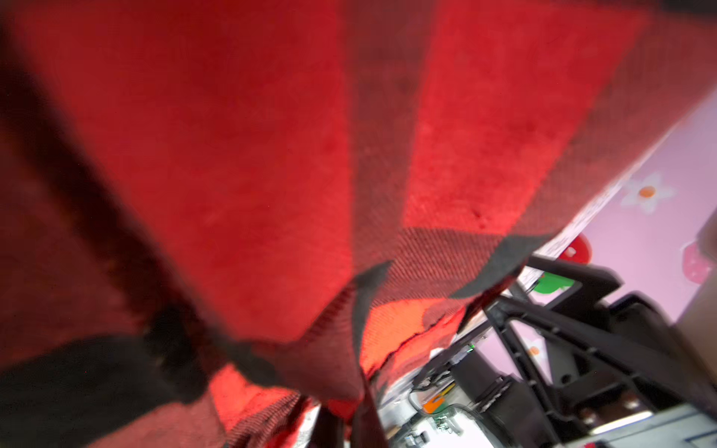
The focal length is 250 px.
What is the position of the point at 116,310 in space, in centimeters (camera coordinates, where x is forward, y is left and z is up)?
(4.6, 4.3, -1.3)

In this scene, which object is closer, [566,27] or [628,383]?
[566,27]

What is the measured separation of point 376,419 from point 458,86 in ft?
0.24

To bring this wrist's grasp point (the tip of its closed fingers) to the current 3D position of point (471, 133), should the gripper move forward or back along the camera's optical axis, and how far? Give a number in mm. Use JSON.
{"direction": "back", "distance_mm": 49}

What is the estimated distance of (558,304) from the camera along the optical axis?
181mm

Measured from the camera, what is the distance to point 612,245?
0.45 meters

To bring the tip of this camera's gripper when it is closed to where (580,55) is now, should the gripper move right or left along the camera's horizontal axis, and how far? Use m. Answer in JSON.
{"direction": "right", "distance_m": 0.040}

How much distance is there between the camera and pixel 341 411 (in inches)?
2.74

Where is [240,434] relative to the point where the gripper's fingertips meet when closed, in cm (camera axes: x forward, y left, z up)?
(0.9, 4.4, -2.7)

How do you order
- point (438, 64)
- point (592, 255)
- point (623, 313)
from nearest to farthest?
point (438, 64)
point (623, 313)
point (592, 255)

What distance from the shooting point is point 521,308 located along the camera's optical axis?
189 mm

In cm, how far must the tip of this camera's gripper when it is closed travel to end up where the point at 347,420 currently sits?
2.5

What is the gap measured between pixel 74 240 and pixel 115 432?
52mm

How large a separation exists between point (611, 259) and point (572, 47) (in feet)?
2.01

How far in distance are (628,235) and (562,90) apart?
604 mm

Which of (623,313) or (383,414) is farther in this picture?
(383,414)

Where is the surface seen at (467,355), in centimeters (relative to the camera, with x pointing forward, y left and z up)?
(40.9, -19.3, -18.7)

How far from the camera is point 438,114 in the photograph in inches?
1.68

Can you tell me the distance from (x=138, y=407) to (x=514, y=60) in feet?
0.34

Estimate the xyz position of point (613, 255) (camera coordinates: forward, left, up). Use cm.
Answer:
(45.6, -48.3, -3.6)

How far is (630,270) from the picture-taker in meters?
0.44

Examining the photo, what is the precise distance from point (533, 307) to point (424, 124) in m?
0.20

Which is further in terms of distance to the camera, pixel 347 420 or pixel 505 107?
pixel 347 420

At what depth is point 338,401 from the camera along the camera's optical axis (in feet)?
0.24

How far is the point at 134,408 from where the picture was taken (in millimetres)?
61

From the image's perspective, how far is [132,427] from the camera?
6.4cm

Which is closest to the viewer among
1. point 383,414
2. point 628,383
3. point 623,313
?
point 628,383
